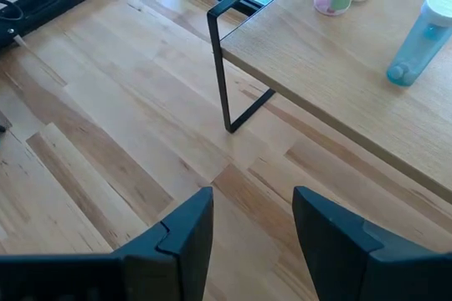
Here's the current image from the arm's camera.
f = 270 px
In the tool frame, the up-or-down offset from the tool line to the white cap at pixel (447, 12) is 7.6 centimetres up.
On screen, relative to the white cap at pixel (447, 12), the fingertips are lower.
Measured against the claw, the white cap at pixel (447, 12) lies right.
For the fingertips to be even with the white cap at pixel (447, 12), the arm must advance 8.5 centimetres.
